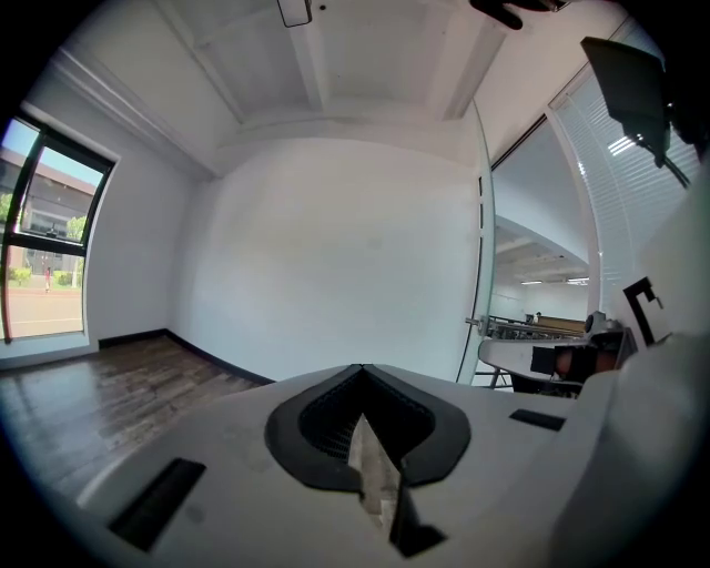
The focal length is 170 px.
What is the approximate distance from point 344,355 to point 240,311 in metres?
1.017

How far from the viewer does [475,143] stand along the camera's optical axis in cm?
131.2

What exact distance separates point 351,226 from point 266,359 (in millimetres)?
1378

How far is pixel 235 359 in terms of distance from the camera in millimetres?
1322

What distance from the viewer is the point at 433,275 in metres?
1.300

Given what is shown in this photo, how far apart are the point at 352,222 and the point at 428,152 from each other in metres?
1.082

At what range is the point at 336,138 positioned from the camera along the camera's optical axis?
4.470 feet

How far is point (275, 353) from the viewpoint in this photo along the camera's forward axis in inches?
51.69

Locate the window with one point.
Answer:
(43, 240)

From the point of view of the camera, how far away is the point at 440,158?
1.327 metres

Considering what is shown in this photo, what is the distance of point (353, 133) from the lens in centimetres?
139.8

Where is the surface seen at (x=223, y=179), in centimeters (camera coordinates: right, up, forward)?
(-147.8, 113.9, 137.8)

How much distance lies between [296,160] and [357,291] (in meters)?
1.386

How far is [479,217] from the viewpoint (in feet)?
4.262

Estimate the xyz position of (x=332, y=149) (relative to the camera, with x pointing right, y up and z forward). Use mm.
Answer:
(-245, 1283, 1354)
